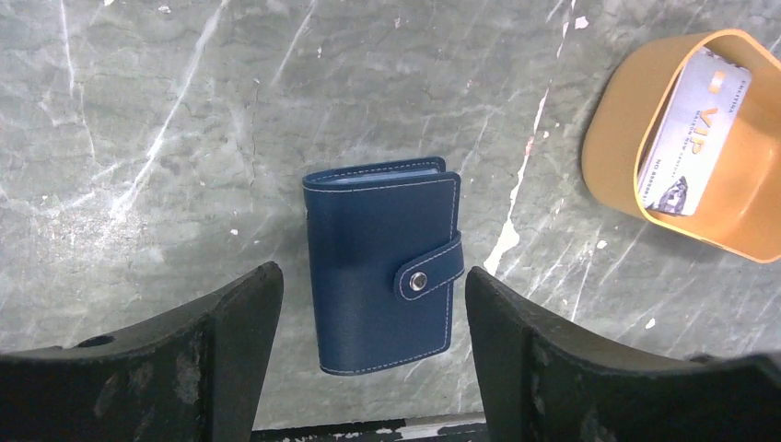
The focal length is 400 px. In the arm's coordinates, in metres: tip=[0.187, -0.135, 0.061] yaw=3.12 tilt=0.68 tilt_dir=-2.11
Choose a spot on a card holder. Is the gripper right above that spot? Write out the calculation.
Card holder: at (386, 255)
Where the gripper would land: (347, 239)
Gap right in the picture: about 0.019 m
Gap up in the picture: about -0.011 m
Picture right, in the arm's axes = (cos(yaw), sin(yaw)) = (cos(3.12), sin(3.12)) = (-1.000, 0.022)
Picture up, in the arm's axes = (-sin(yaw), cos(yaw)) = (-0.022, -1.000)
Move = gap right * picture right + gap up * picture up = 0.019 * (-1.000, 0.022) + (-0.011) * (-0.022, -1.000) = (-0.019, 0.011) m
Goal = tip + move = (0.187, -0.135) + (-0.019, 0.011) = (0.168, -0.124) m
Distance to move = sqrt((-0.019)^2 + 0.011^2) = 0.022 m
Lined up (within 0.02 m)? 0.022 >= 0.02, so no
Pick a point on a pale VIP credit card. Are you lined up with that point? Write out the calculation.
Pale VIP credit card: at (711, 87)
Where the gripper would land: (347, 239)
Gap right in the picture: about 0.205 m
Gap up in the picture: about 0.070 m
Picture right, in the arm's axes = (cos(yaw), sin(yaw)) = (cos(3.12), sin(3.12)) = (-1.000, 0.022)
Picture up, in the arm's axes = (-sin(yaw), cos(yaw)) = (-0.022, -1.000)
Move = gap right * picture right + gap up * picture up = 0.205 * (-1.000, 0.022) + 0.070 * (-0.022, -1.000) = (-0.207, -0.065) m
Goal = tip + move = (0.187, -0.135) + (-0.207, -0.065) = (-0.020, -0.200) m
Distance to move = sqrt((-0.207)^2 + (-0.065)^2) = 0.217 m
Lined up (within 0.02 m)? 0.217 >= 0.02, so no
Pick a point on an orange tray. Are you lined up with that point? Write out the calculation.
Orange tray: at (733, 223)
Where the gripper would land: (347, 239)
Gap right in the picture: about 0.309 m
Gap up in the picture: about -0.026 m (as if seen from straight overhead; perspective puts the point's pixel above the landing spot)
Picture right, in the arm's axes = (cos(yaw), sin(yaw)) = (cos(3.12), sin(3.12)) = (-1.000, 0.022)
Picture up, in the arm's axes = (-sin(yaw), cos(yaw)) = (-0.022, -1.000)
Move = gap right * picture right + gap up * picture up = 0.309 * (-1.000, 0.022) + (-0.026) * (-0.022, -1.000) = (-0.308, 0.033) m
Goal = tip + move = (0.187, -0.135) + (-0.308, 0.033) = (-0.121, -0.102) m
Distance to move = sqrt((-0.308)^2 + 0.033^2) = 0.310 m
Lined up (within 0.02 m)? 0.310 >= 0.02, so no
